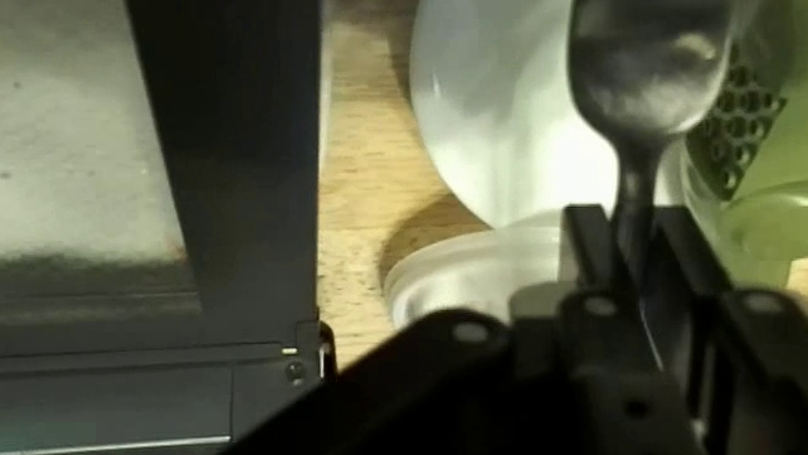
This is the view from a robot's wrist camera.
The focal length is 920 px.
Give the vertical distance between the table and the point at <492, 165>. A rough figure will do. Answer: 2 cm
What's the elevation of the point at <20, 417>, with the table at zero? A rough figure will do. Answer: 3 cm
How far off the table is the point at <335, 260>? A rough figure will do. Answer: 0 cm
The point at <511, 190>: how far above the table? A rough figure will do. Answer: 2 cm
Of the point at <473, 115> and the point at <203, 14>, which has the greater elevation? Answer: The point at <203, 14>
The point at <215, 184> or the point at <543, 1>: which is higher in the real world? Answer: The point at <215, 184>
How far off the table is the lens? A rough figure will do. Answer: 16 cm
